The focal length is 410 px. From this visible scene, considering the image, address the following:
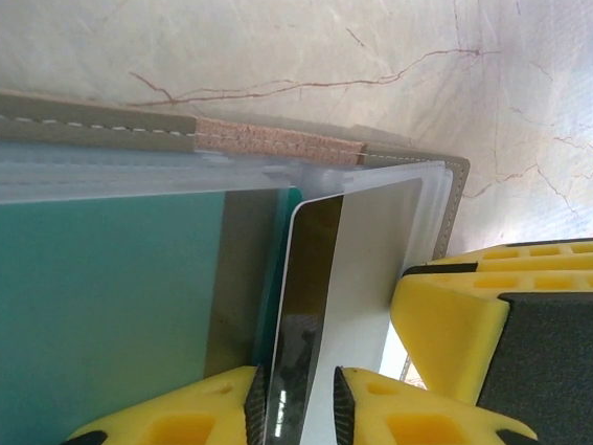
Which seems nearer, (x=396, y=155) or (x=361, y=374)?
(x=361, y=374)

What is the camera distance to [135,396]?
0.234 feet

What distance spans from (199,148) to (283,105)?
0.068 ft

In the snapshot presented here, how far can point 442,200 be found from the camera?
0.14 metres

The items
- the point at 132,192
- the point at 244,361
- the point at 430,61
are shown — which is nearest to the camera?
the point at 132,192

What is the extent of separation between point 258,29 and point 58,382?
68 millimetres

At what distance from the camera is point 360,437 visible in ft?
0.21

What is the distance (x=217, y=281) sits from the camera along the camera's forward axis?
0.08m

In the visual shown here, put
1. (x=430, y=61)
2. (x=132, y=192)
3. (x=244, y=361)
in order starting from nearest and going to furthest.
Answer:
(x=132, y=192) → (x=244, y=361) → (x=430, y=61)

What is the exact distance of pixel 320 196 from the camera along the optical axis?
0.288 feet

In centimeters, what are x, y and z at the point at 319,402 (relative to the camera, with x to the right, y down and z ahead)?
(0.7, 5.2, 11.6)

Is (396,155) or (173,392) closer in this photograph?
(173,392)

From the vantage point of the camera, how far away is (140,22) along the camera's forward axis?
0.206 feet

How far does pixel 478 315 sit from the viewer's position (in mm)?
89

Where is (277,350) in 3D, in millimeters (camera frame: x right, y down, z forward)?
(-4, 29, 93)

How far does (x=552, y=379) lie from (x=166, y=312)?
0.08 m

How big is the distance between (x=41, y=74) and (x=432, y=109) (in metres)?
0.10

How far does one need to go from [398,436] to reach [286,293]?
0.04 meters

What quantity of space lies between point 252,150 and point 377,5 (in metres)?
0.04

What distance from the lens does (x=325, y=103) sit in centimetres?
9.2

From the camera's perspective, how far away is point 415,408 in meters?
0.07

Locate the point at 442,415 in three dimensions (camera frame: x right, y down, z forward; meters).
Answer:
(0.025, 0.032, 0.068)
